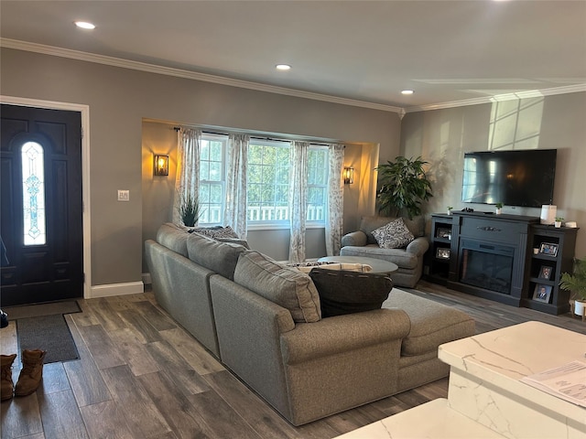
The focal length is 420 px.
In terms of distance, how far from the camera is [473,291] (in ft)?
18.4

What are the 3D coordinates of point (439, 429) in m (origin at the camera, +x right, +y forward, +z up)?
(0.37, 1.07, -0.53)

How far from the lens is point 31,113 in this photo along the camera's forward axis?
4.31 m

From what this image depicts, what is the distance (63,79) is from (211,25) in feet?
6.49

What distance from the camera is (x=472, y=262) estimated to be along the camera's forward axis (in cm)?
571

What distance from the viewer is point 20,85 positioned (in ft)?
13.8

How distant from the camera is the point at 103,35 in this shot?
3.82 m

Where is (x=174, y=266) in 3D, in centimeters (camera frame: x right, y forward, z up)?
(-107, 382, -42)

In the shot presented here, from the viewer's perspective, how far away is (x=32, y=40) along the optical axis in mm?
4070

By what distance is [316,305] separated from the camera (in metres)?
2.53

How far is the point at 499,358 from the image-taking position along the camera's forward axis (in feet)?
3.72

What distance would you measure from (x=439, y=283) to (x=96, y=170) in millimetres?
4741

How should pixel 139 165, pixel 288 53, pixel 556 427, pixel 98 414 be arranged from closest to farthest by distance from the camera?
pixel 556 427 → pixel 98 414 → pixel 288 53 → pixel 139 165

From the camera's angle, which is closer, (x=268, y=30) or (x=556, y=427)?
(x=556, y=427)

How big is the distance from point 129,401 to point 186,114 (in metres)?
3.46

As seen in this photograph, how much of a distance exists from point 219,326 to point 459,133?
189 inches

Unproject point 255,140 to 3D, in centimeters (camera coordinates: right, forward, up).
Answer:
(-54, 618, 115)

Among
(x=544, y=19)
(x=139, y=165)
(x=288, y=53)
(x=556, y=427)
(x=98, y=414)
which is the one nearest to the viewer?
(x=556, y=427)

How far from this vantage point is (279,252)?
263 inches

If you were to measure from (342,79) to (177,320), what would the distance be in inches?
130

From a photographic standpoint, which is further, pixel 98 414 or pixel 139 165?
pixel 139 165

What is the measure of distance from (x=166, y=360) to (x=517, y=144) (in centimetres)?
499

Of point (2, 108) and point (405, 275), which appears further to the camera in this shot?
point (405, 275)
